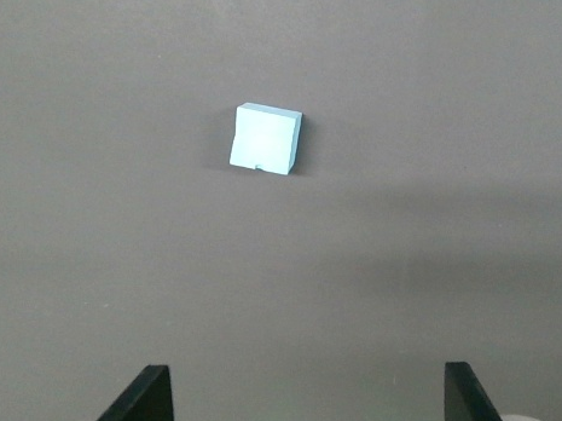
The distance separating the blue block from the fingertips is 34.3 centimetres.
